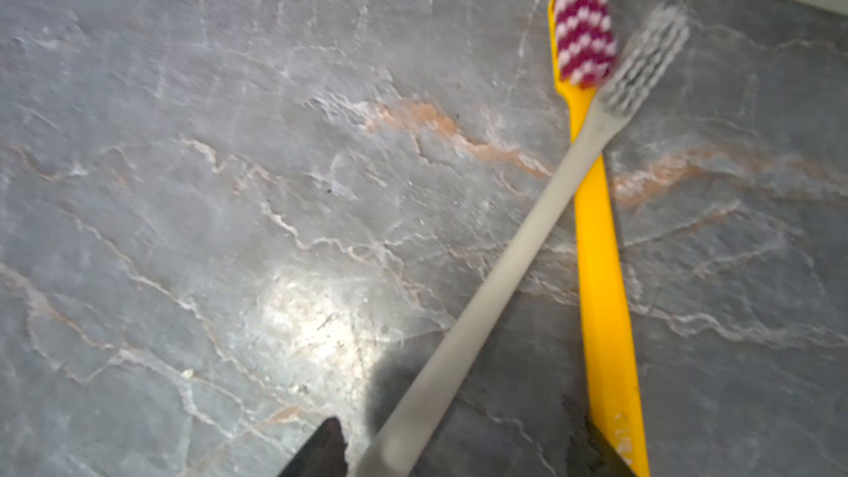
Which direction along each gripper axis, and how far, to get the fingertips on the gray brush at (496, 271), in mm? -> 11 mm right, 32 mm up, 23 mm forward
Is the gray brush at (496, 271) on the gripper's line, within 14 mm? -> No
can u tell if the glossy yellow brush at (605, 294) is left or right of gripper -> Right
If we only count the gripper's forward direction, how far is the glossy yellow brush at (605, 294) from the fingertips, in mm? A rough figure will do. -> 15 mm
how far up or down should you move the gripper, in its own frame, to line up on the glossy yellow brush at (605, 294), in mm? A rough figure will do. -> 32 mm up
